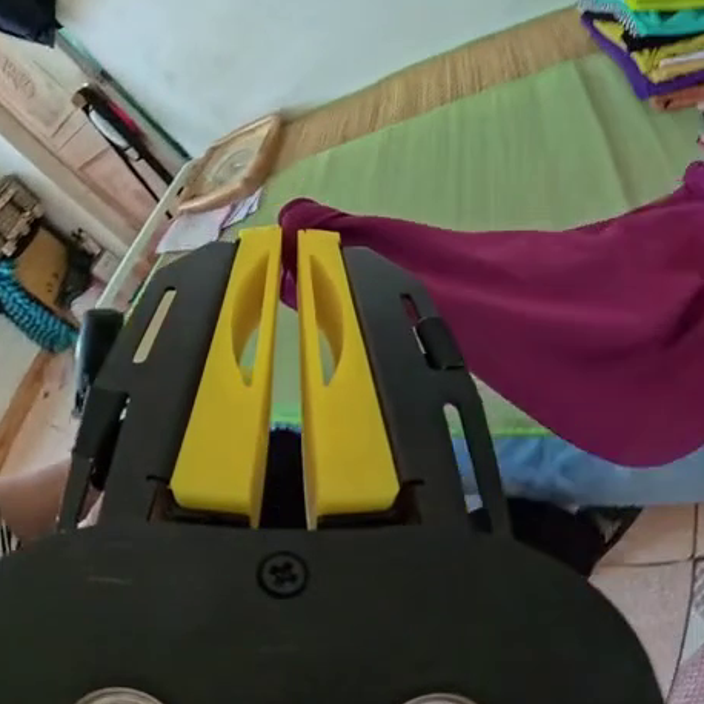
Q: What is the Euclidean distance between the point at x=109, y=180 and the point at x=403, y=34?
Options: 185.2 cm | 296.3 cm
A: 185.2 cm
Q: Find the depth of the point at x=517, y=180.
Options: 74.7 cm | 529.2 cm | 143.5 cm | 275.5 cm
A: 74.7 cm
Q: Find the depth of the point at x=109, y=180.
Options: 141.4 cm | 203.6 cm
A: 203.6 cm
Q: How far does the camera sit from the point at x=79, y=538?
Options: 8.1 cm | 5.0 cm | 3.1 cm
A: 5.0 cm
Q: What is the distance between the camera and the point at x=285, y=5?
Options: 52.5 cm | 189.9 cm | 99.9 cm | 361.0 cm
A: 99.9 cm
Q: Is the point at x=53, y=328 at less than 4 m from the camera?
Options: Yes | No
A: Yes
